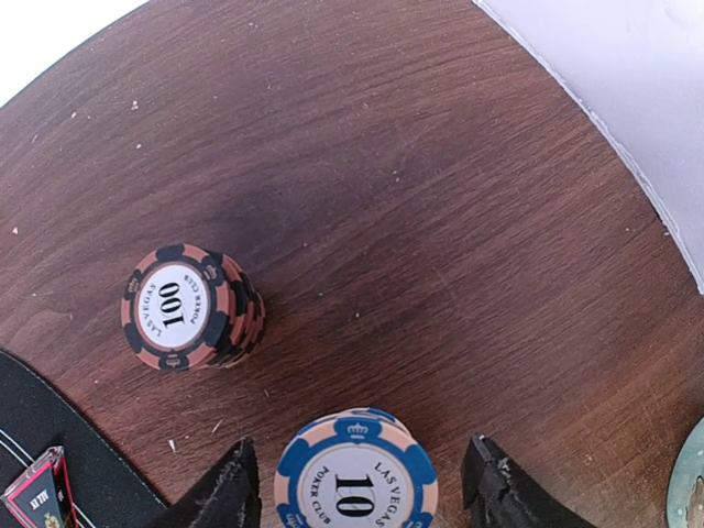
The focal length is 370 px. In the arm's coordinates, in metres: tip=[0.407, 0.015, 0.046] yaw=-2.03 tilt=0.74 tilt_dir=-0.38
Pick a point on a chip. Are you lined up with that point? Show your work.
Chip: at (350, 472)
Going straight down, the gripper lands at: (363, 461)
Gap right in the image ≈ -0.002 m
Gap up in the image ≈ 0.000 m
Image right, in the arm's axes = (cos(yaw), sin(yaw)) = (cos(-2.03), sin(-2.03)) = (-0.443, -0.896)
Image up, in the arm's axes = (-sin(yaw), cos(yaw)) = (0.896, -0.443)
Move = gap right * image right + gap up * image up = -0.002 * (-0.443, -0.896) + 0.000 * (0.896, -0.443) = (0.001, 0.002) m
Goal = tip + move = (0.407, 0.015) + (0.001, 0.002) = (0.408, 0.017) m
Distance to move = sqrt(0.001^2 + 0.002^2) = 0.002 m
Lined up (within 0.02 m)? 0.002 < 0.02, so yes
